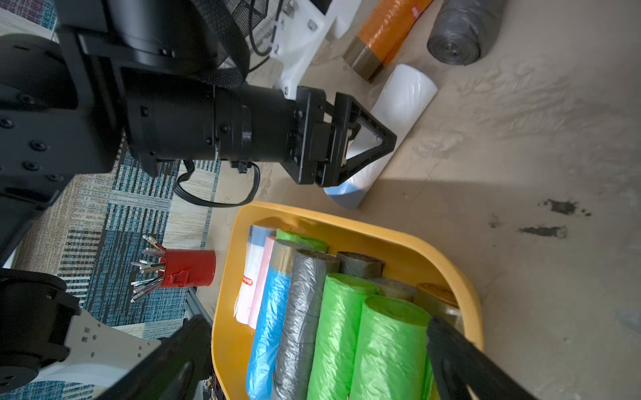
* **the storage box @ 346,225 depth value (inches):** 7.7
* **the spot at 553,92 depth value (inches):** 6.5
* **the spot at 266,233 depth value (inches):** 14.6
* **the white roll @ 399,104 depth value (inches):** 8.7
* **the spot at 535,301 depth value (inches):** 6.1
